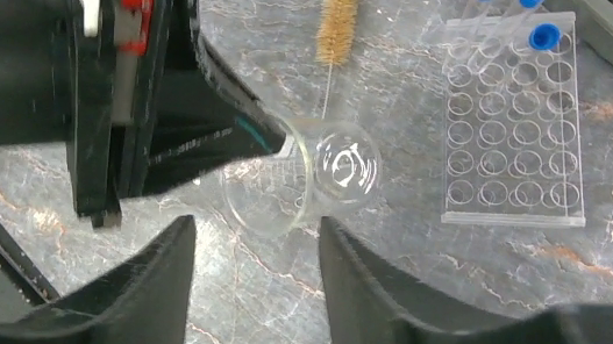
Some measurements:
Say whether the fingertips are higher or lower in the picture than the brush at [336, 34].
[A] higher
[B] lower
[B] lower
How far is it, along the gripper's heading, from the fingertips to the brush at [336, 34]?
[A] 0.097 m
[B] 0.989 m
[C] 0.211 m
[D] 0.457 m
[C] 0.211 m
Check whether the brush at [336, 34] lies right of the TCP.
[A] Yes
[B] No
[A] Yes
